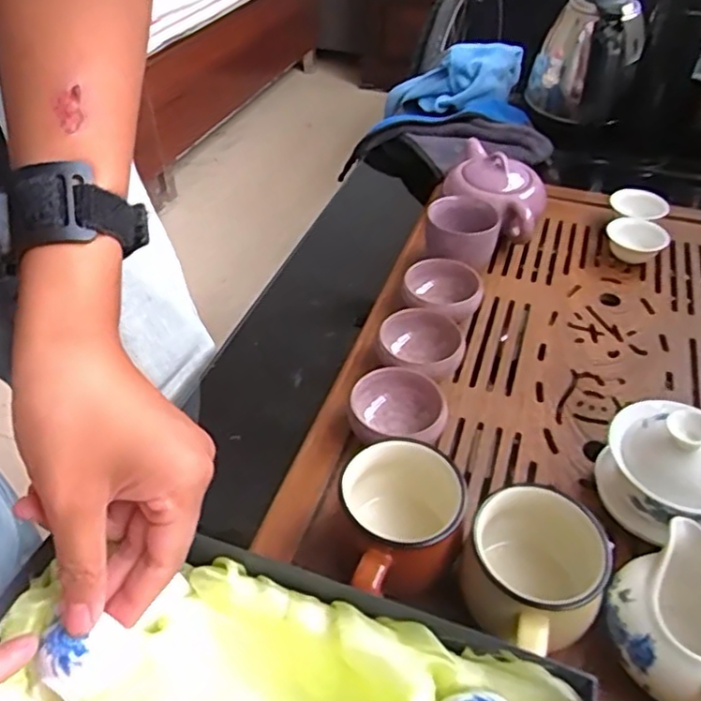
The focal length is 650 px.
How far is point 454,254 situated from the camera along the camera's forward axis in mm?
565

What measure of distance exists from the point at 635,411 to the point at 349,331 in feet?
0.745

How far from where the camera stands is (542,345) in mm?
530

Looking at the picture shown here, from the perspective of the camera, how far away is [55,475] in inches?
10.30

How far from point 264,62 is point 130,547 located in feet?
6.742

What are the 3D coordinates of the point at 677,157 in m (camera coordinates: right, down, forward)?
(0.407, -0.240, 0.794)

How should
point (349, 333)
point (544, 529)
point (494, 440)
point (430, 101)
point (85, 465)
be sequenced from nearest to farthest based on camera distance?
1. point (85, 465)
2. point (544, 529)
3. point (494, 440)
4. point (349, 333)
5. point (430, 101)

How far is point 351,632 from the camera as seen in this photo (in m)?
0.291

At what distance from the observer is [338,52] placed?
232.9cm

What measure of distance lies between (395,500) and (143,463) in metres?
0.188

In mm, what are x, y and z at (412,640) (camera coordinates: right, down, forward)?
(27, 126, 288)

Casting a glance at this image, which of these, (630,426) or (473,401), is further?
(473,401)

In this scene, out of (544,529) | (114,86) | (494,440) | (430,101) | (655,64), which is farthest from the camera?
(430,101)

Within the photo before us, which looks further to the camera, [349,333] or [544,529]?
[349,333]

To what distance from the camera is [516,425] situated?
46.7 cm

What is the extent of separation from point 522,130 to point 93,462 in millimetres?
666

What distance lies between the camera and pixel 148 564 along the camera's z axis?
0.283 m

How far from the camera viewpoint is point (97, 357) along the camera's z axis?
27.4cm

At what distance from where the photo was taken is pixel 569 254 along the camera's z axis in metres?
0.632

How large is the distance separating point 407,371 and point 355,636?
207 mm

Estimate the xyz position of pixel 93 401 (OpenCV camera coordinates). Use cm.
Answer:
(-10.4, 2.1, 26.5)

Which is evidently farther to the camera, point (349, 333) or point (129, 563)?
point (349, 333)

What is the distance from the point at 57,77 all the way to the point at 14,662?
0.239 m
